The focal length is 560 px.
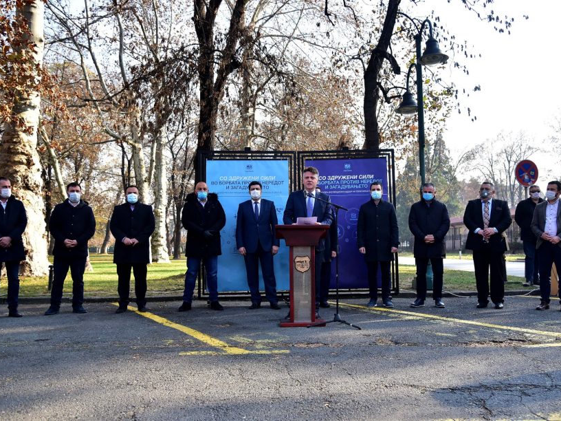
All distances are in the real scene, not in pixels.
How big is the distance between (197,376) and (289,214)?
16.0 feet

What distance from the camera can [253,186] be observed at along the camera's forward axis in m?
10.2

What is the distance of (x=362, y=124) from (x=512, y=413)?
68.4ft

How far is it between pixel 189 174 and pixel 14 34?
93.2ft

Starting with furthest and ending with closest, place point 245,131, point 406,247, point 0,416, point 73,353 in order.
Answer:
point 406,247 > point 245,131 > point 73,353 > point 0,416

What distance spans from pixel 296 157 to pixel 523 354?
21.8 ft

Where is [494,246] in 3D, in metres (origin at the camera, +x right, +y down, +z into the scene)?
(3.73, 0.63, 9.66)

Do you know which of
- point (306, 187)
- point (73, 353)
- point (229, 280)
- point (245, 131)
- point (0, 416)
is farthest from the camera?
point (245, 131)

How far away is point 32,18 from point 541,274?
50.9 ft

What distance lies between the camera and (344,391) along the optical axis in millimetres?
4381

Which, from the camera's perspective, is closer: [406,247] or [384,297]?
[384,297]

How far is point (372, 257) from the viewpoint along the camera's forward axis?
10.0 metres

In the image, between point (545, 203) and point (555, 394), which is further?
point (545, 203)

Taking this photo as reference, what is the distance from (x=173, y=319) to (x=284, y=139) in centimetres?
1781

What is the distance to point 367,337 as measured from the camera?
6.69 meters

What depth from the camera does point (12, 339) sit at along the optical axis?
6.94 metres

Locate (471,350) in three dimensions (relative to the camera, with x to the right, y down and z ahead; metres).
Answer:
(2.02, 1.47, 5.86)

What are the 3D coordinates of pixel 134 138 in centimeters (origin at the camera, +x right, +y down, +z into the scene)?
(-734, -361, 2829)

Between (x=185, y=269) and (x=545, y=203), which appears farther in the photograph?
(x=185, y=269)

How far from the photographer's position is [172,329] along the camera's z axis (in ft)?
24.9

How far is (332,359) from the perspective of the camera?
550 cm

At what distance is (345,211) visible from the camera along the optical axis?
37.2 feet

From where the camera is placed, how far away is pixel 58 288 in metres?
9.57
